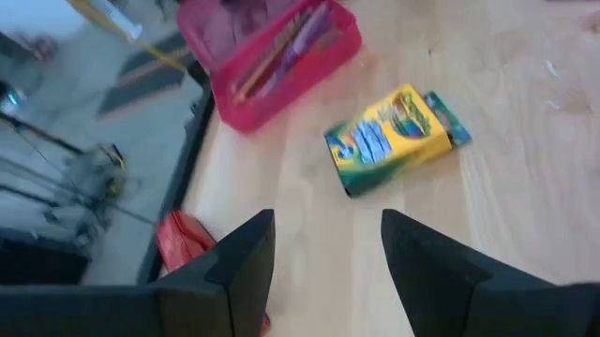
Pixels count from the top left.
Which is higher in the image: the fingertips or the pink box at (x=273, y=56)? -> the pink box at (x=273, y=56)
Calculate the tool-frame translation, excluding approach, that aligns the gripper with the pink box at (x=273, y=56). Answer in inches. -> left: 2.2 in, then up: 2.4 in
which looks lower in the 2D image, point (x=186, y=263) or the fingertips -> point (x=186, y=263)
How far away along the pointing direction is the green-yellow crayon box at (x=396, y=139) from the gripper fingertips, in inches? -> about 6.2 in
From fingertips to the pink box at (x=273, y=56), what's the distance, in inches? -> about 15.4 in
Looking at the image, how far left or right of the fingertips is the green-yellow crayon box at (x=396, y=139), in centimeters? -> right: 7.0 cm
